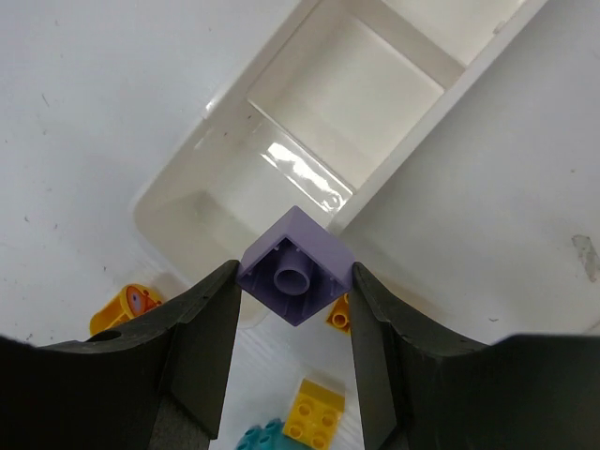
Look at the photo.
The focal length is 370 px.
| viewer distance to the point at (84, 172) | 27 cm |
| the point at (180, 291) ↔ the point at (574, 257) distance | 26 cm |
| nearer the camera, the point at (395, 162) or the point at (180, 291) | the point at (395, 162) |
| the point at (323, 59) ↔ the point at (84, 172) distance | 19 cm |
